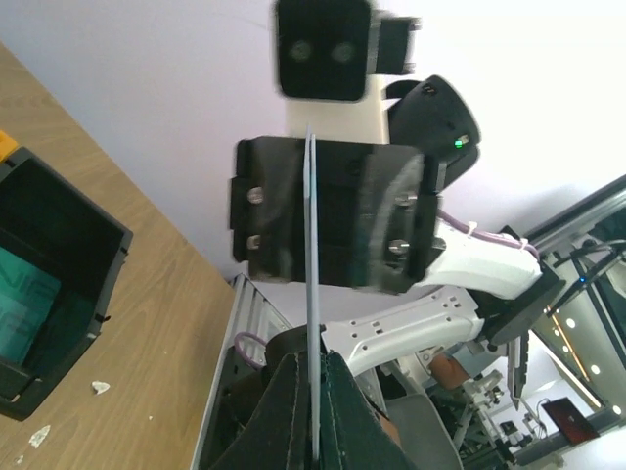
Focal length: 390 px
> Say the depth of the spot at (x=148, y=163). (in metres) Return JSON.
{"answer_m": 0.641}
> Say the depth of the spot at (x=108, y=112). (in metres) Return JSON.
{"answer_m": 0.607}
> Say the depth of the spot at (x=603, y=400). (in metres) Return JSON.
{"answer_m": 2.898}
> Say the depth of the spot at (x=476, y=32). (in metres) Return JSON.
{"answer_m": 0.581}
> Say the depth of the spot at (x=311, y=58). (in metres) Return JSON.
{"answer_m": 0.164}
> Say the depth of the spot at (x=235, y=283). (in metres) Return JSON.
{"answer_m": 0.729}
